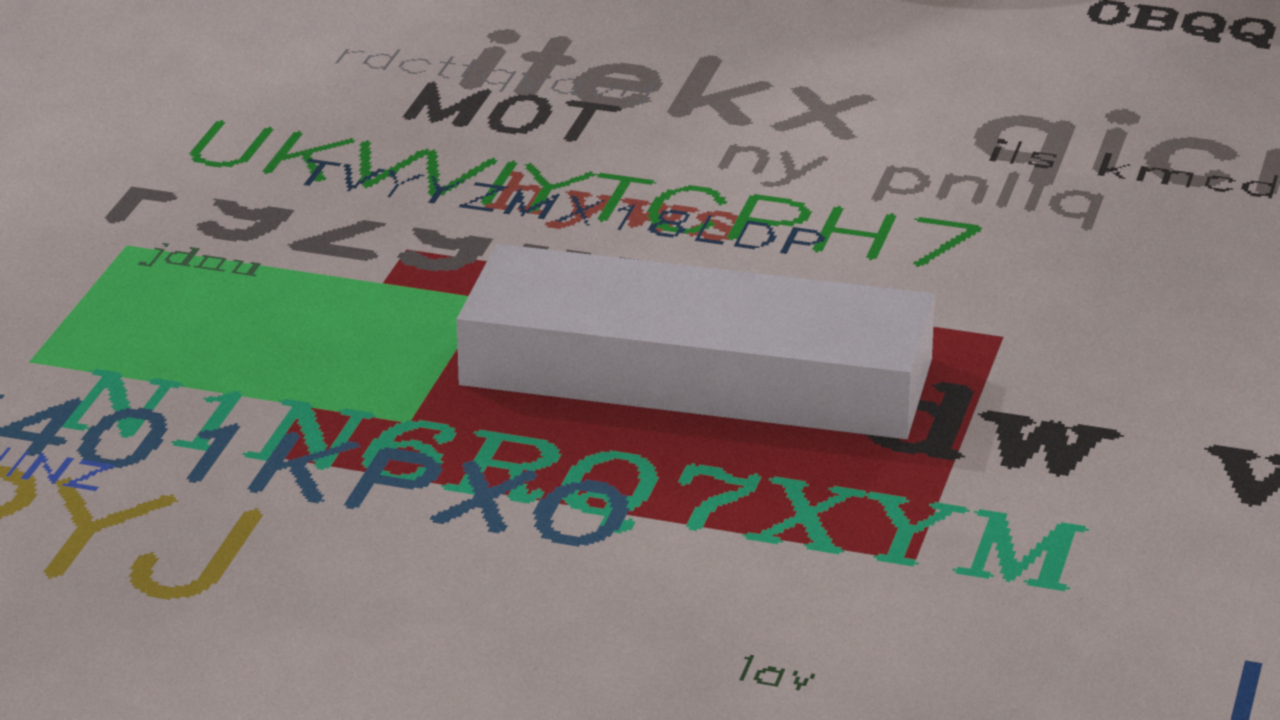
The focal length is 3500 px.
the block at (697, 340) distance from viewpoint	65.7 cm.
distance from the block at (697, 340) to pixel (611, 360)	1.7 cm.
depth of pixel (1009, 635)	60.2 cm.
pixel (530, 42) depth value	79.6 cm.
